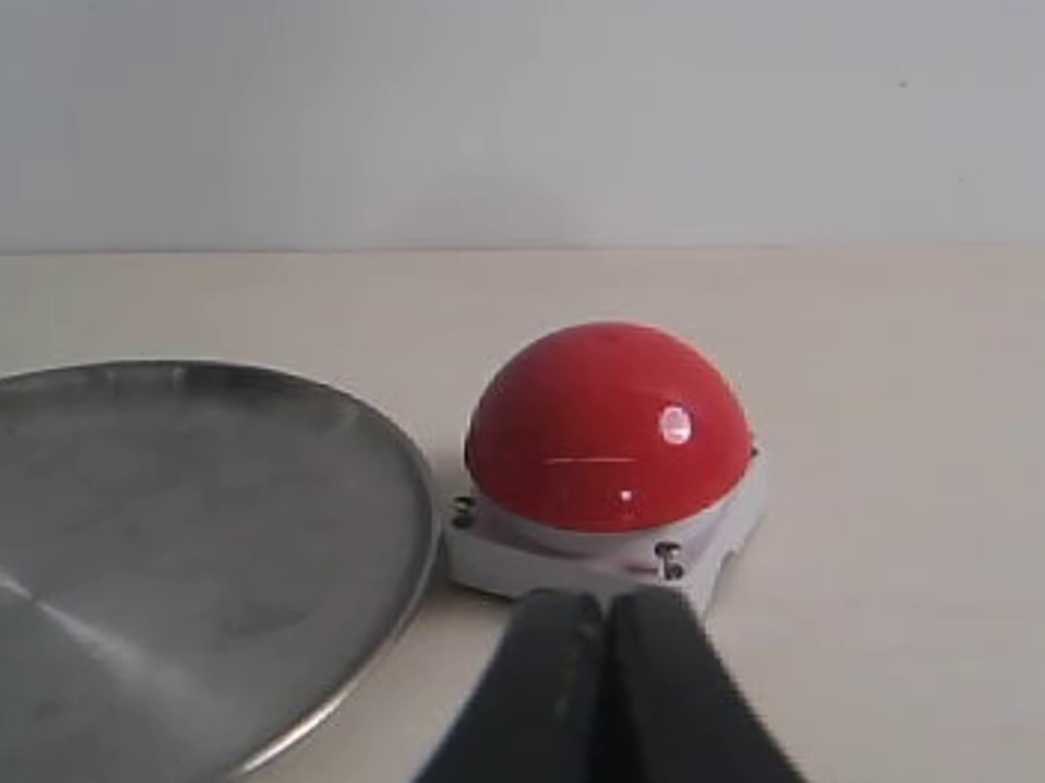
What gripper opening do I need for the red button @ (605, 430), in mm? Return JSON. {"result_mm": 89}
